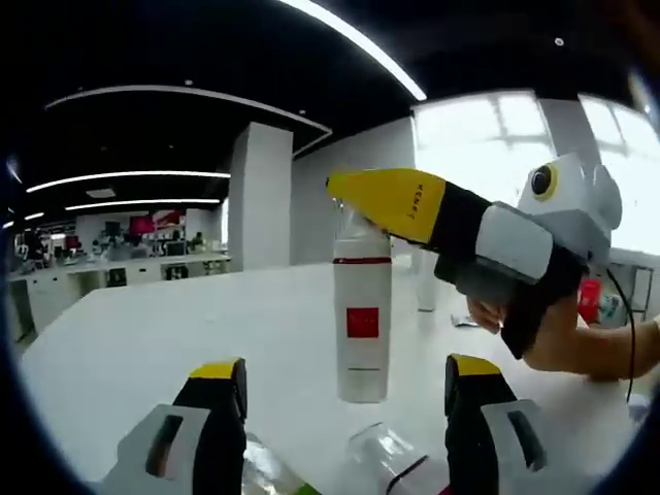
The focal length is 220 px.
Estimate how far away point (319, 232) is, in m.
3.479
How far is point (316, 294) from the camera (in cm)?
56.4
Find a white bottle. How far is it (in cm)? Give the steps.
Position in the image: (363, 252)
Endpoints: (334, 305), (390, 305)
Size in the image = 390 - 334 = 56 px
Actual size: about 2.8 cm
Distance = focal length * actual size / size in the image = 220 * 2.8 / 56 = 11.0 cm
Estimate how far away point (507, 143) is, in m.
1.499
